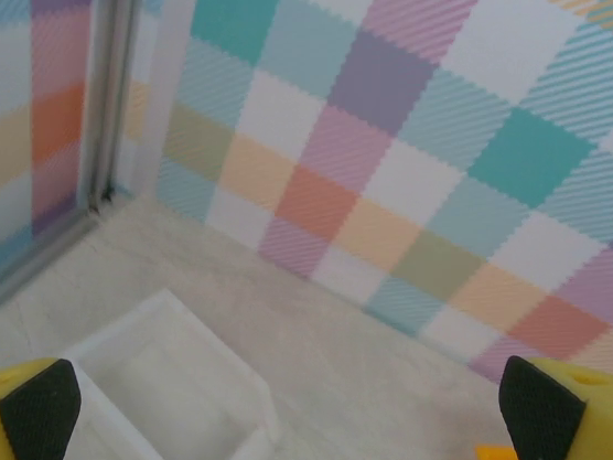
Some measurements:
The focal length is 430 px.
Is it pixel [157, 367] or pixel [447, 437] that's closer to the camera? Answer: pixel [157, 367]
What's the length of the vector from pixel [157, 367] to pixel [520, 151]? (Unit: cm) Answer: 44.6
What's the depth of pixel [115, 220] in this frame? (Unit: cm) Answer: 57.3
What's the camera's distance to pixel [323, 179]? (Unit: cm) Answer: 54.0
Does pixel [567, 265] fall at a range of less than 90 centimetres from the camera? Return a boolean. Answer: true
